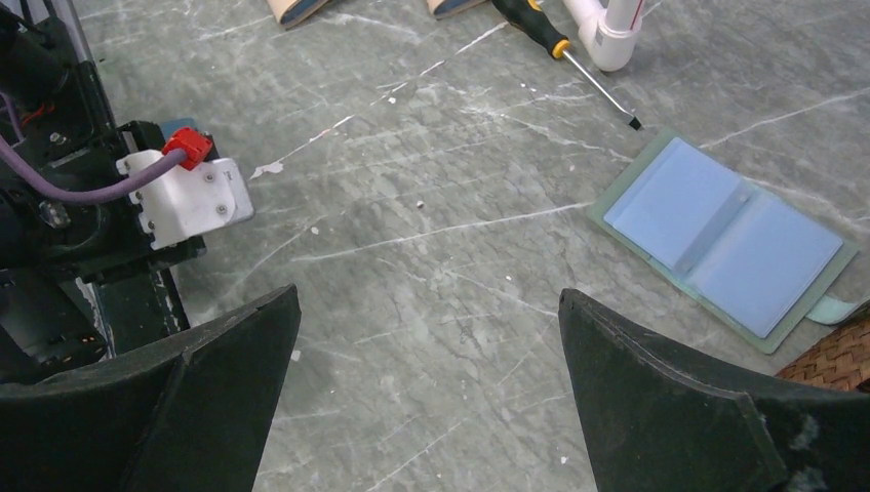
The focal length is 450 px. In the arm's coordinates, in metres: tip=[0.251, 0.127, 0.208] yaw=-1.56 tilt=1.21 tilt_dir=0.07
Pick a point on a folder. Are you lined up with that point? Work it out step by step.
Folder: at (722, 236)
Spot straight below the gripper: (477, 355)
Offset right in the image ≈ 0.186 m
Offset up in the image ≈ 0.083 m
Image right, in the arm's axes = (cos(yaw), sin(yaw)) = (cos(-1.56), sin(-1.56)) = (0.011, -1.000)
Image up, in the arm's axes = (-sin(yaw), cos(yaw)) = (1.000, 0.011)
Move = offset right · image right + offset up · image up = 0.186 · (0.011, -1.000) + 0.083 · (1.000, 0.011) = (0.085, -0.185) m
New position = tip + move = (0.251, 0.127) + (0.085, -0.185) = (0.336, -0.058) m
Length of the move = √(0.085² + (-0.185)²) = 0.204 m
Lined up (within 0.02 m)? 0.204 ≥ 0.02, so no
